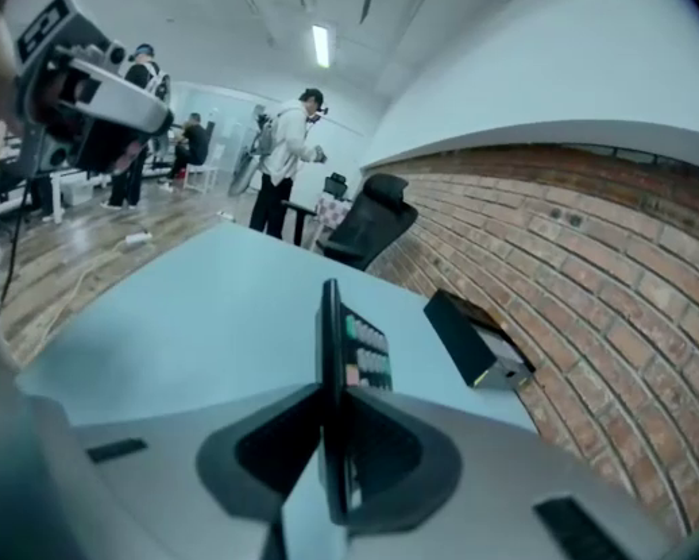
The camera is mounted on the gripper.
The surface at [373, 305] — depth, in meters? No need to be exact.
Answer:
~0.45 m
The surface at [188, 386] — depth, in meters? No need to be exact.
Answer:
~0.15 m
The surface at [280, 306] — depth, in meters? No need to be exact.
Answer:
~0.31 m
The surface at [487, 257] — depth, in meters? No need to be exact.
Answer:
~0.63 m
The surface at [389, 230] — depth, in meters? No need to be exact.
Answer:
~1.04 m
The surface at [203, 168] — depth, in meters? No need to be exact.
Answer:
~2.62 m
